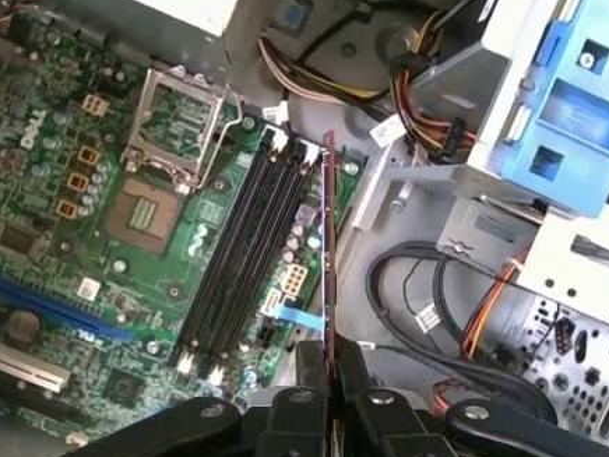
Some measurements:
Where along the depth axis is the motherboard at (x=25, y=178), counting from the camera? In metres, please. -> Depth: 0.341 m.
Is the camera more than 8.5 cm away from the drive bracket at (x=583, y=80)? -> yes
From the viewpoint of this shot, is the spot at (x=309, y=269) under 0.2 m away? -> no
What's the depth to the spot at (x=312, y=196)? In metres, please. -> The spot at (x=312, y=196) sits about 0.355 m away.
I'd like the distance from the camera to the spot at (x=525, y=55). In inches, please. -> Approximately 8.2 in.
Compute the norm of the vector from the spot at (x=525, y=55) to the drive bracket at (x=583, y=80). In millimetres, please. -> That's roughly 23 mm.
